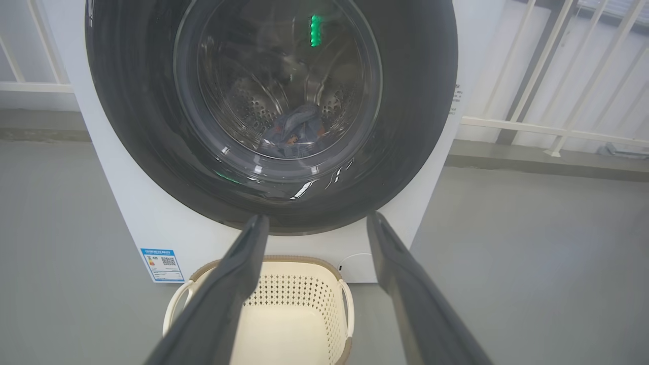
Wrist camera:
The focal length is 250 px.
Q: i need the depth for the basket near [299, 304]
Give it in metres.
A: Looks like 0.553 m.
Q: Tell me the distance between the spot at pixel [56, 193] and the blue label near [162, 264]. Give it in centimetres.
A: 54.0 cm
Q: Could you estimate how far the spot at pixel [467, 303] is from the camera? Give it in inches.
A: 23.8 in from the camera.
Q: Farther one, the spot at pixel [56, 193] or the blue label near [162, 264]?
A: The spot at pixel [56, 193] is deeper.
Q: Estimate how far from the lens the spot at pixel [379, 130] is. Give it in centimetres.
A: The spot at pixel [379, 130] sits about 37.4 cm away.
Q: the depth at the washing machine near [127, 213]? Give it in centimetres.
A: Roughly 44.6 cm.
